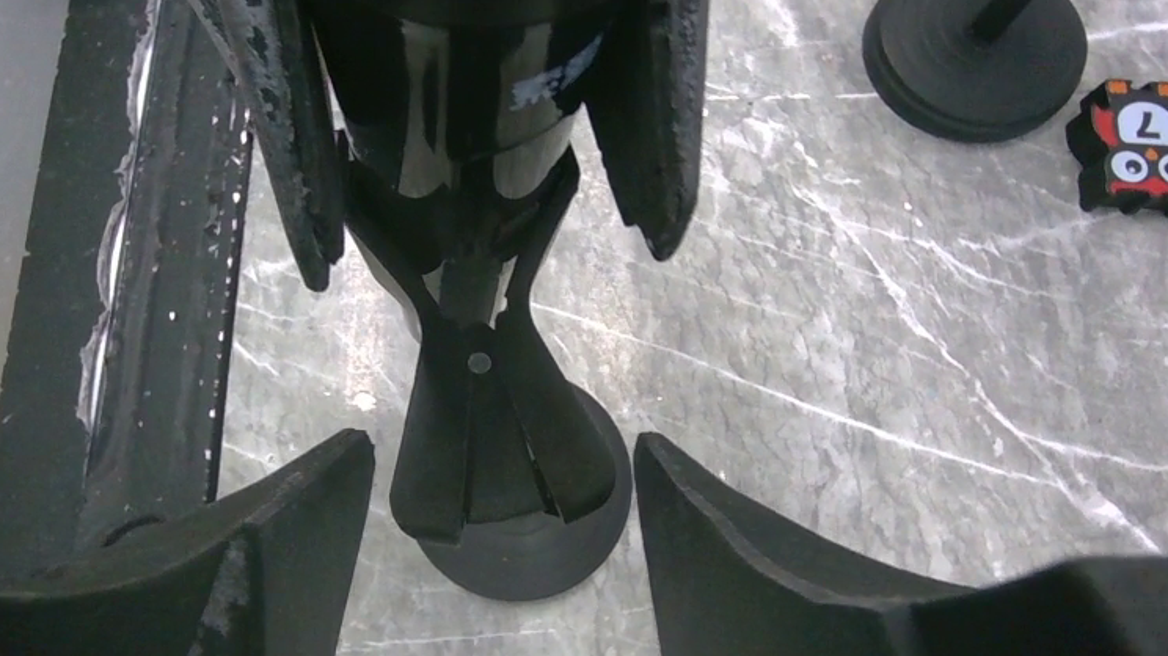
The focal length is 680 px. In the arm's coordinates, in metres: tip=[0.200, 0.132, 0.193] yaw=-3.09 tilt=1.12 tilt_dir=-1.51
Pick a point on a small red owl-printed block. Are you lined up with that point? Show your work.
Small red owl-printed block: at (1124, 127)
Where the gripper would land if lowered straight down: (497, 449)
Offset right in the image ≈ 0.311 m
Offset up in the image ≈ 0.187 m
Image right, in the arm's axes = (cos(yaw), sin(yaw)) = (cos(-3.09), sin(-3.09)) = (-0.999, -0.052)
Image up, in the arm's axes = (-sin(yaw), cos(yaw)) = (0.052, -0.999)
Move = offset right · image right + offset up · image up = 0.311 · (-0.999, -0.052) + 0.187 · (0.052, -0.999) = (-0.301, -0.203) m
Target = tip + move = (0.200, 0.132) + (-0.301, -0.203) = (-0.101, -0.071) m
Length of the move = √((-0.301)² + (-0.203)²) = 0.363 m
Lined up (within 0.02 m)? 0.363 ≥ 0.02, so no
